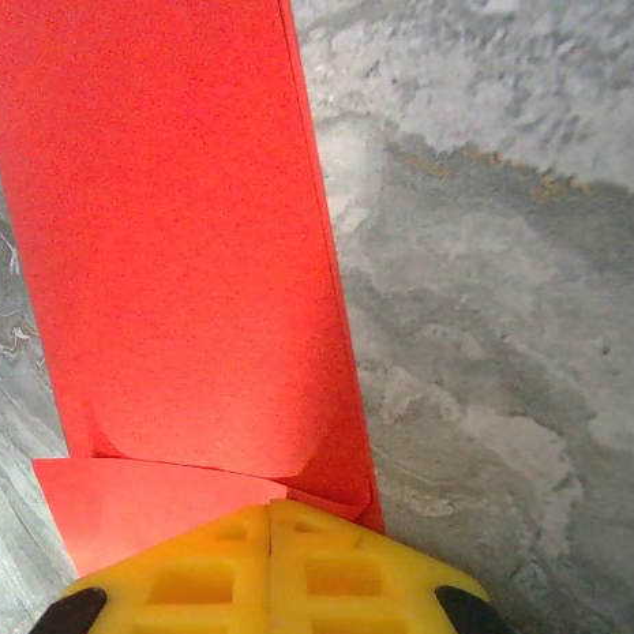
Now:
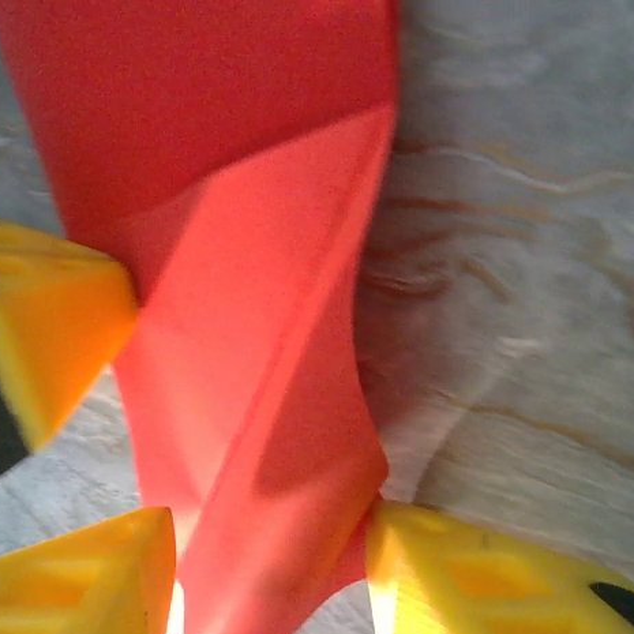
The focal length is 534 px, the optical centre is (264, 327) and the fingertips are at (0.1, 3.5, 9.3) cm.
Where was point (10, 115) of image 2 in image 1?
[30, 320]
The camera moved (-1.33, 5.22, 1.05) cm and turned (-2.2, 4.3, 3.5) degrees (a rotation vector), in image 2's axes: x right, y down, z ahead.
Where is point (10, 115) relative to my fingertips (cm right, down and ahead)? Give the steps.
Same point in image 1: (30, 320)
Lens distortion: small
Corrected for the turn = (30, 320) rotated by (2.2, -4.3, -3.5) degrees = (-20, 315)
Shift in y = 315 - 115 = 200 px
Pixels from centre = 315 - 327 = -12 px
Depth = (focal length × move down - pixels from centre × move ahead) / shift = (534 × 5.22 - (-12) × 1.05) / 200 = (2787.48 - (-12.6)) / 200 = 2800.08 / 200 = 14.0 cm
Right of the camera = (x - centre x) × depth / focal length = (10 - 264) × 14.0 / 534 = -6.7 cm
Down from the camera = (y - centre y) × depth / focal length = (115 - 327) × 14.0 / 534 = -5.6 cm
Offset = (right, down, depth) - fingertips = (-6.7, -5.6, 14.0) - (0.1, 3.5, 9.3) = (-6.8, -9.1, 4.7) cm
Would the fingertips close on that exact spot? no
